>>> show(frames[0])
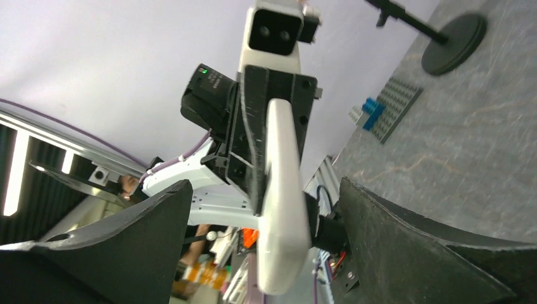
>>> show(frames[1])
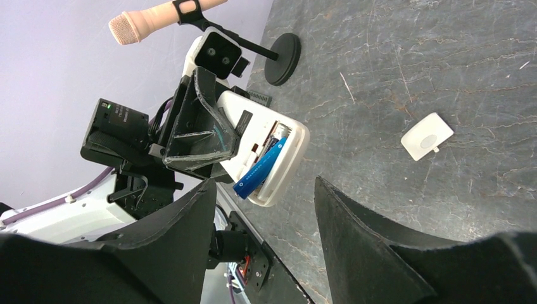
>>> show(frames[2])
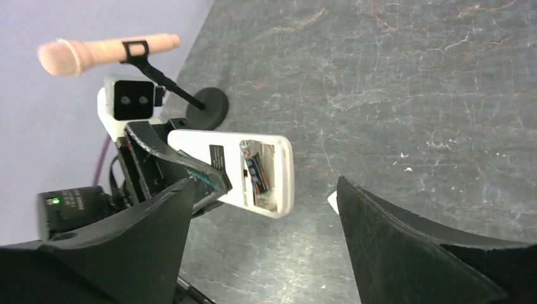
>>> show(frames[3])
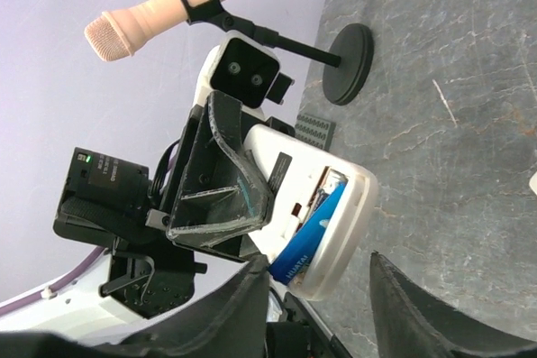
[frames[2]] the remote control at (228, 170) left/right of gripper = left
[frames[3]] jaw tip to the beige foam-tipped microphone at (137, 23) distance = 41.8 cm
